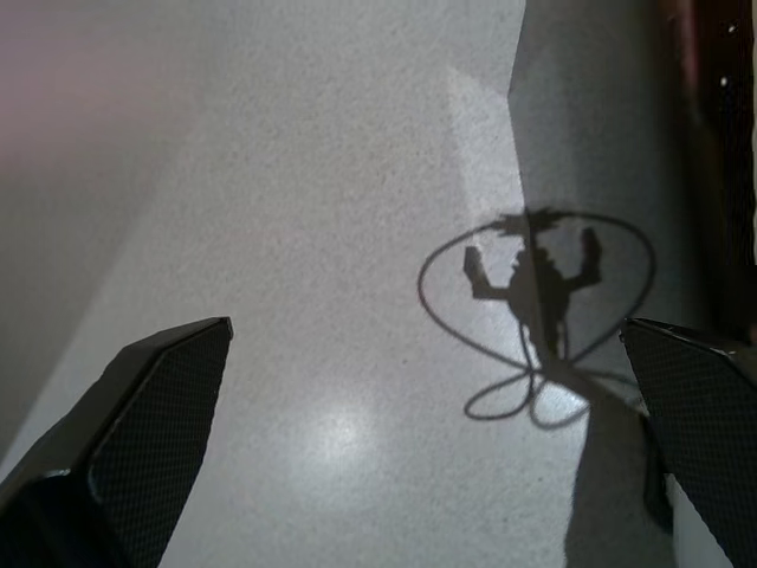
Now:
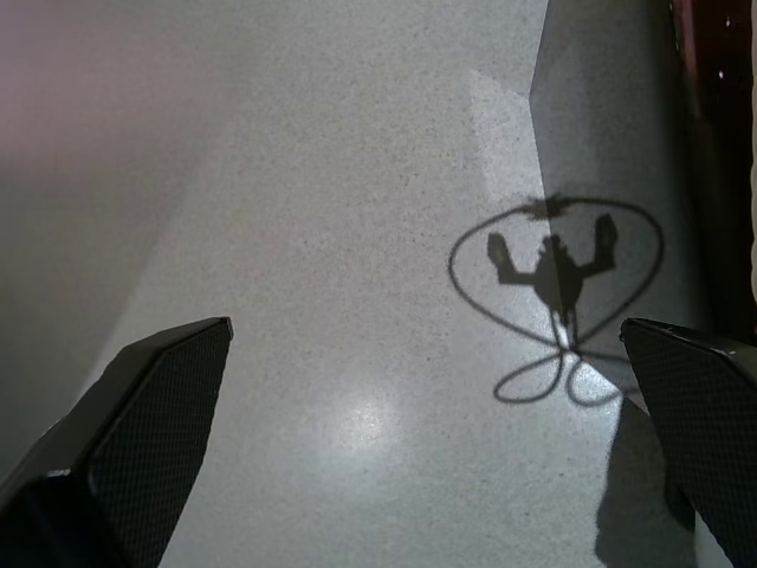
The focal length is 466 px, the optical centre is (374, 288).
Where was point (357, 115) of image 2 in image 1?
[334, 112]
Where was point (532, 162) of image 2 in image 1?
[510, 161]
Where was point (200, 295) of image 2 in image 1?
[168, 296]
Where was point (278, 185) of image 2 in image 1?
[251, 182]
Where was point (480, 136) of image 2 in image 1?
[458, 134]
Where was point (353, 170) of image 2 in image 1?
[328, 168]
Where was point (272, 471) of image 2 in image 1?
[242, 480]
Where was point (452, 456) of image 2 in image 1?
[429, 461]
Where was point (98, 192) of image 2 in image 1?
[62, 189]
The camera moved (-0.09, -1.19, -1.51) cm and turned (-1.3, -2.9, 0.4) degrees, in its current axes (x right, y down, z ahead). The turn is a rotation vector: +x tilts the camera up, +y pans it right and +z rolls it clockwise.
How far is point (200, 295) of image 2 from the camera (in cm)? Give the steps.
Same point in image 1: (168, 296)
Lens distortion: small
Without the rotation = (168, 296) rotated by (1.3, 2.9, -0.4) degrees = (196, 287)
Parallax in y = 287 - 295 = -8 px, too small to triangulate
Depth ~ 71.0 cm
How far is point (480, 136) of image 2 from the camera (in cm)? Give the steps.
Same point in image 1: (458, 134)
Lens distortion: small
Without the rotation = (458, 134) rotated by (1.3, 2.9, -0.4) degrees = (482, 120)
Parallax in y = 120 - 136 = -16 px
Pixels from centre = 120 - 288 = -168 px
Depth = (focal length * move down - pixels from centre * move ahead) / parallax = (466 * (-1.19) - (-168) * (-1.51)) / (-16) = (-554.54 - 253.68) / (-16) = -808.22 / (-16) = 50.5 cm
